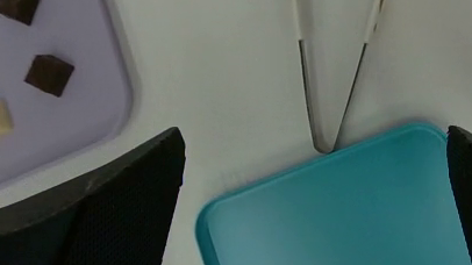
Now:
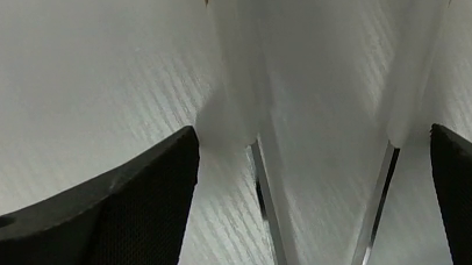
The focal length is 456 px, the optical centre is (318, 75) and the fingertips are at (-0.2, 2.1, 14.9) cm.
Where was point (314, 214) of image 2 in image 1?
[328, 84]
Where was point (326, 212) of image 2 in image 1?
[334, 83]
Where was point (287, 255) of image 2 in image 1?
[313, 105]
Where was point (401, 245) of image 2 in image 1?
[370, 107]
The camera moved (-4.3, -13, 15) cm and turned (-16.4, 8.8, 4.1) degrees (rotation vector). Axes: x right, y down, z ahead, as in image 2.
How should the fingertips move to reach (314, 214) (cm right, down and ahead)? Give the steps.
Match in image 1: (328, 84)
Lens distortion: small
Without the rotation = (328, 84) rotated by (16.4, -8.8, -4.1) degrees = (252, -48)
Disparity in y = -48 - 214 = -262 px
Pixels from centre = -48 - 75 = -123 px
Depth = (focal length * move down - pixels from centre * move ahead) / disparity = (456 * (-13) - (-123) * 15) / (-262) = (-5928 - (-1845)) / (-262) = -4083 / (-262) = 15.6 cm
Right of the camera = (x - centre x) * depth / focal length = (314 - 318) * 15.6 / 456 = -0.1 cm
Down from the camera = (y - centre y) * depth / focal length = (214 - 75) * 15.6 / 456 = 4.8 cm
Offset = (right, down, depth) - fingertips = (-0.1, 4.8, 15.6) - (-0.2, 2.1, 14.9) = (0.1, 2.7, 0.7) cm
Is that point where the fingertips would close? no
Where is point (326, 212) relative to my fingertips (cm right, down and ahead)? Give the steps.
Match in image 1: (334, 83)
Lens distortion: small
Without the rotation = (334, 83) rotated by (16.4, -8.8, -4.1) degrees = (258, -50)
Disparity in y = -50 - 212 = -262 px
Pixels from centre = -50 - 75 = -125 px
Depth = (focal length * move down - pixels from centre * move ahead) / disparity = (456 * (-13) - (-125) * 15) / (-262) = (-5928 - (-1875)) / (-262) = -4053 / (-262) = 15.5 cm
Right of the camera = (x - centre x) * depth / focal length = (326 - 318) * 15.5 / 456 = 0.3 cm
Down from the camera = (y - centre y) * depth / focal length = (212 - 75) * 15.5 / 456 = 4.7 cm
Offset = (right, down, depth) - fingertips = (0.3, 4.7, 15.5) - (-0.2, 2.1, 14.9) = (0.5, 2.6, 0.6) cm
Is that point where the fingertips would close? no
